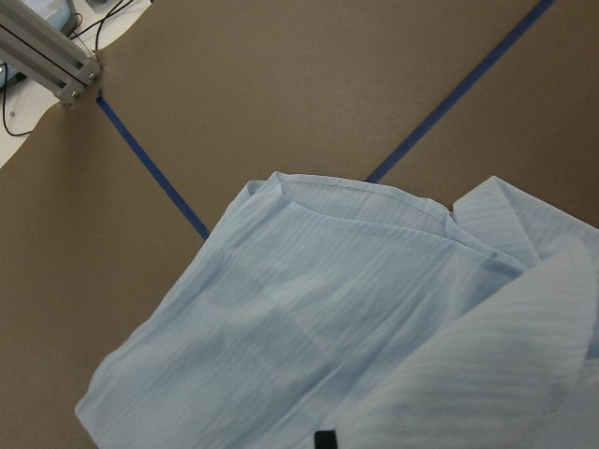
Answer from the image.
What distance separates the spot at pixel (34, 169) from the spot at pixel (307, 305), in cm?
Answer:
About 42.0 centimeters apart.
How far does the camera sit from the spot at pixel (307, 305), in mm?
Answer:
That's 358 millimeters.
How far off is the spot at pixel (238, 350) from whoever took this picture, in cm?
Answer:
Roughly 36.9 centimeters.
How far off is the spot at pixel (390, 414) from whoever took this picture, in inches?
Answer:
That's 8.6 inches.
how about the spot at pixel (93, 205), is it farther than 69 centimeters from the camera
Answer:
No
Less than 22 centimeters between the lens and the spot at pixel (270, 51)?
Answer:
No
